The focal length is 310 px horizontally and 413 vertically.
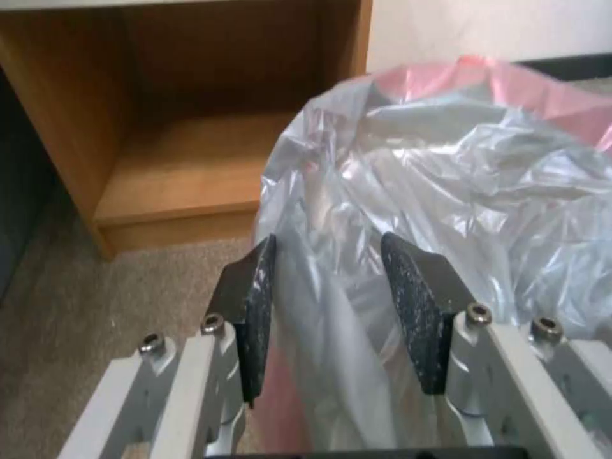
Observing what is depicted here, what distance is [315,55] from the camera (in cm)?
64.1

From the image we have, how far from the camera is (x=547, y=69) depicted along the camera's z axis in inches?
31.59

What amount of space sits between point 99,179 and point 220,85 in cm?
28.7

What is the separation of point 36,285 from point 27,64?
25.2cm

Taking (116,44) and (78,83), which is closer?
(78,83)

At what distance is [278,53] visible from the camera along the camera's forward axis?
25.17 inches

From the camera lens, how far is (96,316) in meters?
0.44

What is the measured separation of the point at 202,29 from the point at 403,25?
1.443 feet

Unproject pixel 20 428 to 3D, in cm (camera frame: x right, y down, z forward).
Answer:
(-33.7, 17.3, 36.3)

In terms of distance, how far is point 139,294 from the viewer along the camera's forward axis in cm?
46.2

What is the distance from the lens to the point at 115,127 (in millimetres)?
520

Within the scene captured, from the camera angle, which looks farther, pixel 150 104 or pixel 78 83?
pixel 150 104

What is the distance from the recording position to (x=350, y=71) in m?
0.39

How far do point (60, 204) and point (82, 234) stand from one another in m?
0.08

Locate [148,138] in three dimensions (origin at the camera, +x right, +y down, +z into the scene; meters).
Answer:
(-0.284, -0.130, 0.558)

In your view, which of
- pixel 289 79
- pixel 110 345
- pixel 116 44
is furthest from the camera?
pixel 289 79

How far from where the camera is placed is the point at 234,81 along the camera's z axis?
0.66 meters

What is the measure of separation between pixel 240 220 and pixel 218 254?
55 millimetres

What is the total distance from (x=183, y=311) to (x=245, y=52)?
407mm

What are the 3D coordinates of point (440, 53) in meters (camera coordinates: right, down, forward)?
(0.328, -0.331, 0.752)

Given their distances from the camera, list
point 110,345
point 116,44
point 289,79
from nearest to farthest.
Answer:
1. point 110,345
2. point 116,44
3. point 289,79

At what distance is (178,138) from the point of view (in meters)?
0.56

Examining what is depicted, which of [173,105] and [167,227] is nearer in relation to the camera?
[167,227]
